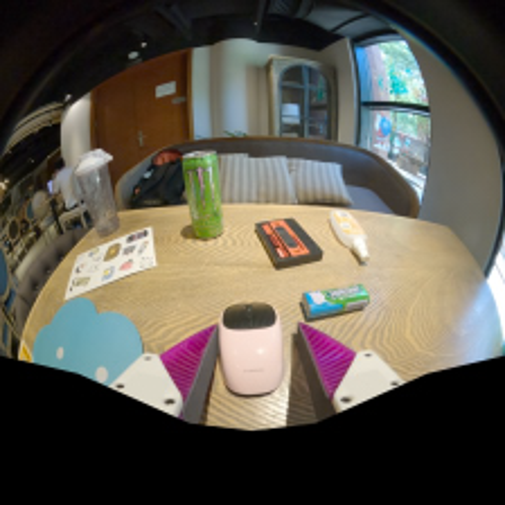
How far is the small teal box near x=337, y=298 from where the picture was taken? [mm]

208 millimetres, roughly.

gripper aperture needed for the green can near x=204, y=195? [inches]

Probably around 2.1 inches.

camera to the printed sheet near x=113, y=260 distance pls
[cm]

Depth: 30.7 centimetres.

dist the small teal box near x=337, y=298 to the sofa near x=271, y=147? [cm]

My estimate is 125.2 centimetres.

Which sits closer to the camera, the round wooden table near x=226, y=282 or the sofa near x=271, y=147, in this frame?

Going with the round wooden table.

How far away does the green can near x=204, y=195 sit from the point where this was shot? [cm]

30.4 centimetres.

